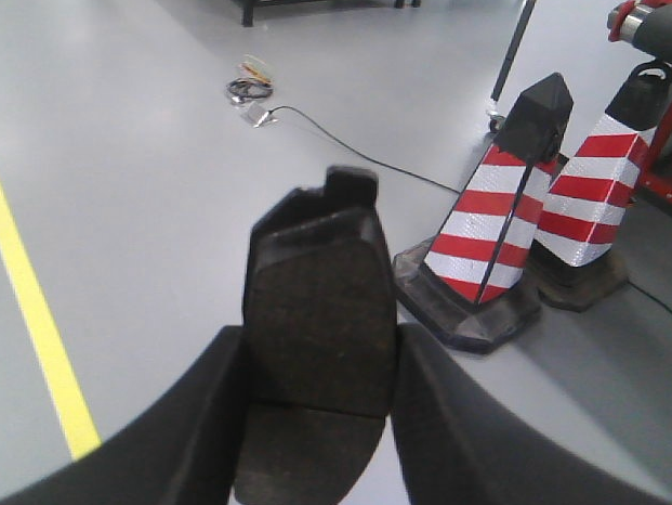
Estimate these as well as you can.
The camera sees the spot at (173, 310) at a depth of 140 cm.
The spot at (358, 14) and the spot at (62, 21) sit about 165 cm from each other.
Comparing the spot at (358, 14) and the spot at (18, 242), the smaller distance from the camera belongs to the spot at (18, 242).
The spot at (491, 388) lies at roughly 137 cm from the camera.
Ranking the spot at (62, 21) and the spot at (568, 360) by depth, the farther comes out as the spot at (62, 21).
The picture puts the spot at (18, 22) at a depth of 250 cm.
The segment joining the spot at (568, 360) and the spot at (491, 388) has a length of 26 cm.
